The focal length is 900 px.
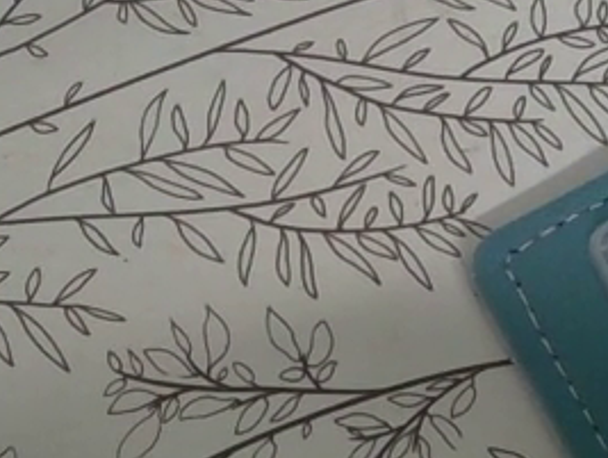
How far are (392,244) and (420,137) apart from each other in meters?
0.013

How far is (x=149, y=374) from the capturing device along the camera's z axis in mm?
103

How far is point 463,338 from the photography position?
10.4 centimetres

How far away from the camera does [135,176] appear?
10.5 cm

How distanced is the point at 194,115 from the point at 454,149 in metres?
0.031

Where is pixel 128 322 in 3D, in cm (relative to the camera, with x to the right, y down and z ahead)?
(-2.0, 1.1, 10.4)

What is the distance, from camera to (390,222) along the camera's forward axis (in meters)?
0.105

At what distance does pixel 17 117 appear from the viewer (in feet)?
0.348

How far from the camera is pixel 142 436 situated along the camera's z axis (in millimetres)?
103

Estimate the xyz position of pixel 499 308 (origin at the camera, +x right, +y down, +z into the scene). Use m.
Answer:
(0.022, 0.009, 0.103)

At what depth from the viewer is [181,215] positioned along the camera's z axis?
0.105 metres

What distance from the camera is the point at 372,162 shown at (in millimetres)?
106

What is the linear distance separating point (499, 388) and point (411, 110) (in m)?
0.034

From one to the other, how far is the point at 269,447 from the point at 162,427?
12mm

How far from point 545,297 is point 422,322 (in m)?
0.014

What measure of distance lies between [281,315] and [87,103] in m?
0.034

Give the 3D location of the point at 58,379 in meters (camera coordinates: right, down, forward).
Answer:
(-0.028, 0.017, 0.103)

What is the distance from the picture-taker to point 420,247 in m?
0.105
